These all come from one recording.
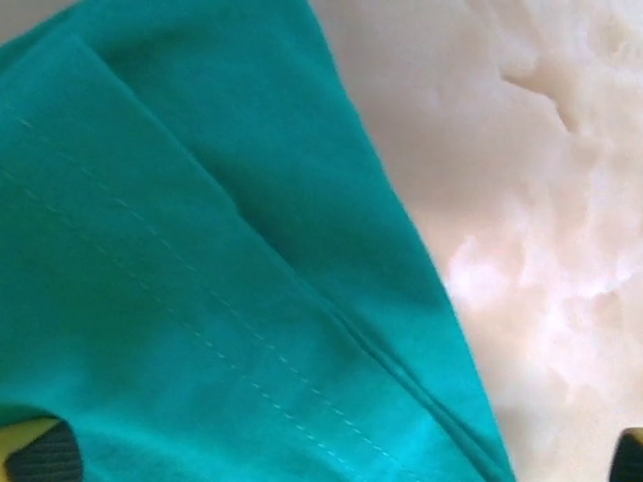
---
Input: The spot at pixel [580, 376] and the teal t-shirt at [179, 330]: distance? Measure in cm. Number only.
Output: 11.4
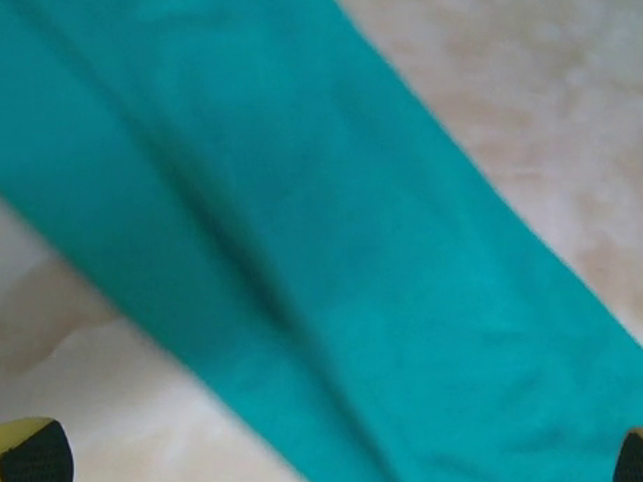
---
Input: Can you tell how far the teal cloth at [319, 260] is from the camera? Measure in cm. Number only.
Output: 21.2
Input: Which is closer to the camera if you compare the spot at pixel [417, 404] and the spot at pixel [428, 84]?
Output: spot at pixel [417, 404]
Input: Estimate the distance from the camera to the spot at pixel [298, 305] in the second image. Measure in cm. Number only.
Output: 20.4
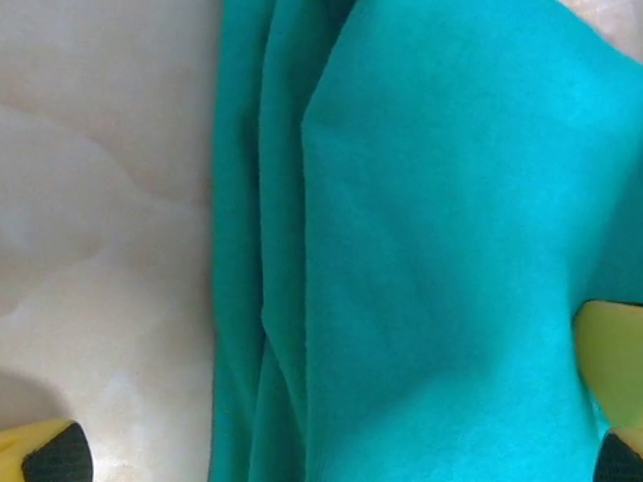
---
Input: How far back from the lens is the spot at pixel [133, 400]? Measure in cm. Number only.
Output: 10.3
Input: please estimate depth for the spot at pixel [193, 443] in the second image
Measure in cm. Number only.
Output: 18.0
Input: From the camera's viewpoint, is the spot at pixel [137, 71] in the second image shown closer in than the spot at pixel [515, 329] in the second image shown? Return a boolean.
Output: True
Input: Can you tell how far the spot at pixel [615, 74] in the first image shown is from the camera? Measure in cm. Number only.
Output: 14.8
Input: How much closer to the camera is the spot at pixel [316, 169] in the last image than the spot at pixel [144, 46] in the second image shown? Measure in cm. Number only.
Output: 10.9
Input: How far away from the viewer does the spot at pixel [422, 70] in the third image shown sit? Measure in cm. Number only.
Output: 11.0
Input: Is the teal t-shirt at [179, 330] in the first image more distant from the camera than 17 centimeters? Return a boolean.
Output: False
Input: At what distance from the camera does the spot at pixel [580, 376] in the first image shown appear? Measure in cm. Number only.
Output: 15.3
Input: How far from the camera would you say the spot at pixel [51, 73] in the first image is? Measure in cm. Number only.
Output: 9.1
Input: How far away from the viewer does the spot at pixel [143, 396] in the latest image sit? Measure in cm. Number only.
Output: 10.4
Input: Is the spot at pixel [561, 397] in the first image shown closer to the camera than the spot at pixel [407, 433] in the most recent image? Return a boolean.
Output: False
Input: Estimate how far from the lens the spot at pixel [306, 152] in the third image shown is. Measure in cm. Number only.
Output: 10.0
